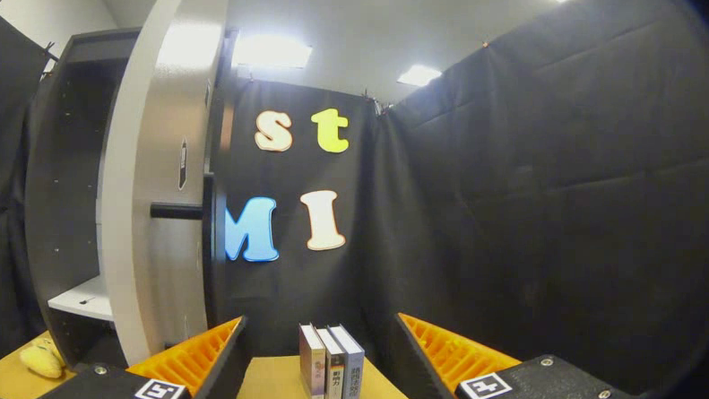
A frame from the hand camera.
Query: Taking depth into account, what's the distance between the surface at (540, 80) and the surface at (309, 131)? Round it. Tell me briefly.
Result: Best guess: 104 cm.
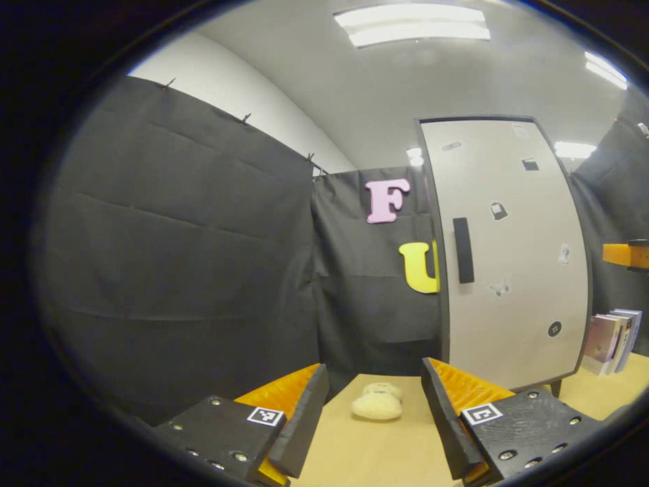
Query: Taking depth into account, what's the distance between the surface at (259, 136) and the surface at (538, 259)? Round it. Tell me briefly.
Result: Best guess: 154 cm.
